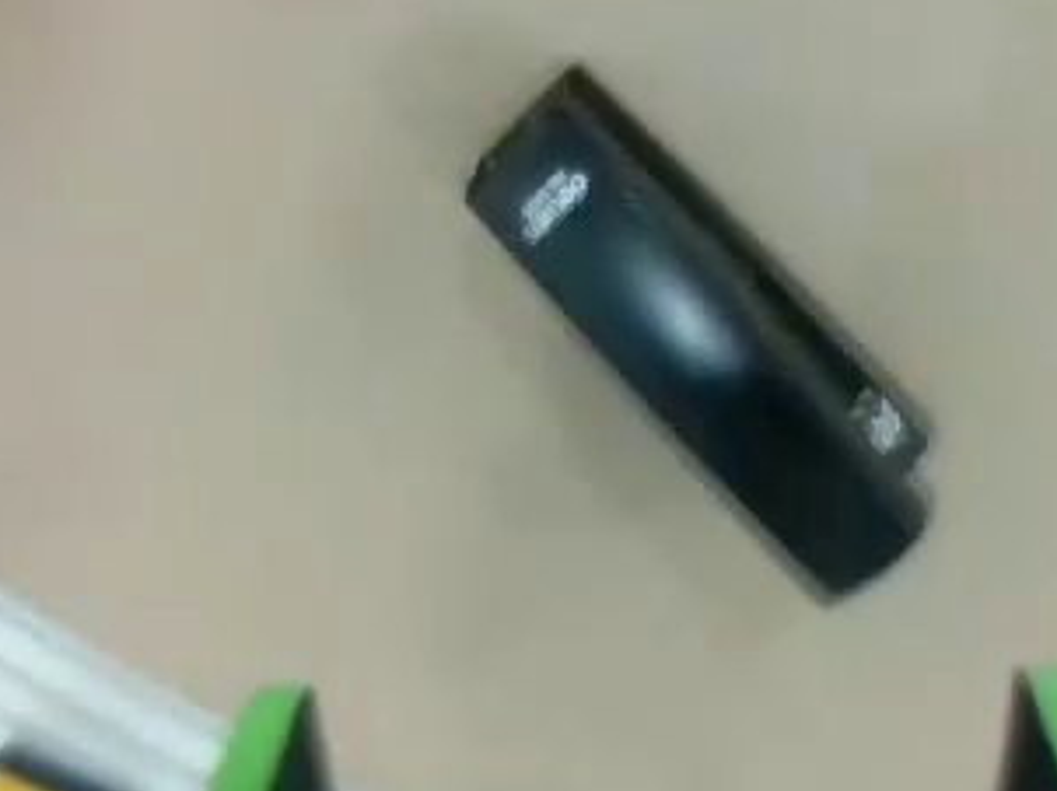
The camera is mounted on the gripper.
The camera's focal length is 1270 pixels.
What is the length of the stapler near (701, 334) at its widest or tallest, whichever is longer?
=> 4.5 in
